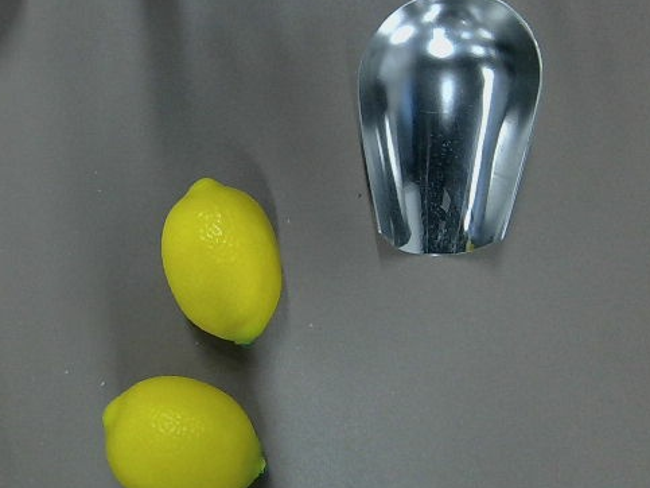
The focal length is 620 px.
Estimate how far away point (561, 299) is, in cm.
35.9
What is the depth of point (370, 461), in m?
0.37
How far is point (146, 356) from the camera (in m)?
0.39
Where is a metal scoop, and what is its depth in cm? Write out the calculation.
Location: (452, 124)
Edges: (365, 55), (540, 55)
Size in the image = 540 − 365 = 175 px
Actual size ≈ 9.2 cm
Distance = focal length × actual size / size in the image = 620 × 9.2 / 175 = 32.6 cm
